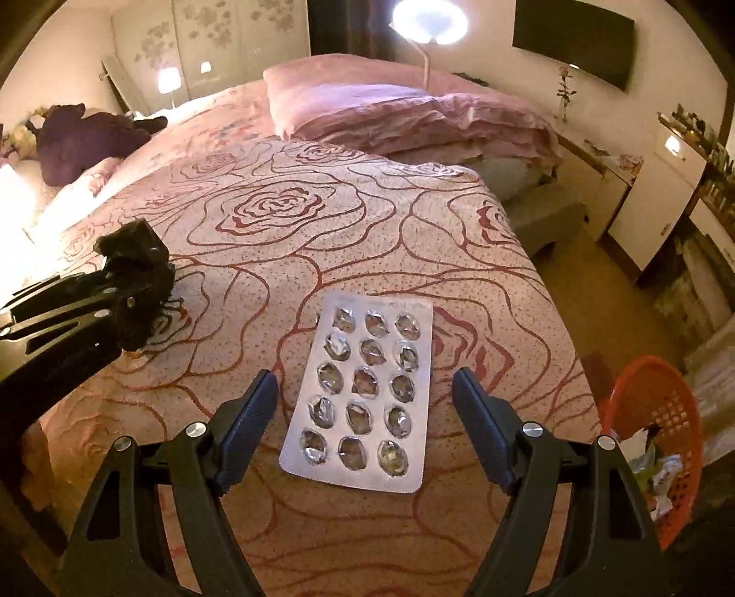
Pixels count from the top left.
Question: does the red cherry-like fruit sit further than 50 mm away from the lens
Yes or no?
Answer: not in this picture

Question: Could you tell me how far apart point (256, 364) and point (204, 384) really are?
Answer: 29 mm

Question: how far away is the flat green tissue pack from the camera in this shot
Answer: not visible

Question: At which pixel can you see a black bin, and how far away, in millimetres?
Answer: no black bin in this image

